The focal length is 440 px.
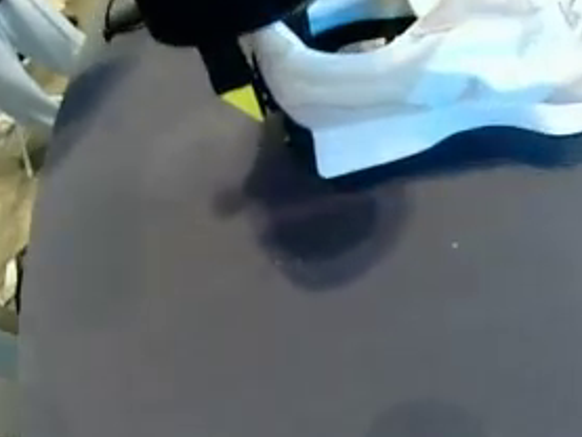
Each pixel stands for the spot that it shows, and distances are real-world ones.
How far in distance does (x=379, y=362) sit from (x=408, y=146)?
132 mm

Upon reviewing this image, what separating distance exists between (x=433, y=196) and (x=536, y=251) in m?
0.075

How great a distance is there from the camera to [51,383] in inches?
11.82

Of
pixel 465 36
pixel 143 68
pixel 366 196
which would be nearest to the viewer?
pixel 465 36

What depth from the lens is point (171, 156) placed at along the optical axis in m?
0.364

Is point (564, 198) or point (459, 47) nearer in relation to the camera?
point (459, 47)

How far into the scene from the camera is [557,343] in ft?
0.680

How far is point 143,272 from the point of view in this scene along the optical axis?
316mm

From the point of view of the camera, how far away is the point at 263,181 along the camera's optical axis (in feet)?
1.049

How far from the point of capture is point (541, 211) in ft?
0.817

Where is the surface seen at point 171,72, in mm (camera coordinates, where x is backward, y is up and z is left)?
(-428, 151, 128)

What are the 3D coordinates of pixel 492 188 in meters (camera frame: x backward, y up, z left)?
(-0.266, 0.023, -0.129)

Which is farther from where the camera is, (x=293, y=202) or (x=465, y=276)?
(x=293, y=202)

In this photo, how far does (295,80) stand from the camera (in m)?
0.234

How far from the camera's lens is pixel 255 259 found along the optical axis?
291 mm

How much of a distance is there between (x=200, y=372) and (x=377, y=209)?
153 millimetres

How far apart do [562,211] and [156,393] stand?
29.0 cm

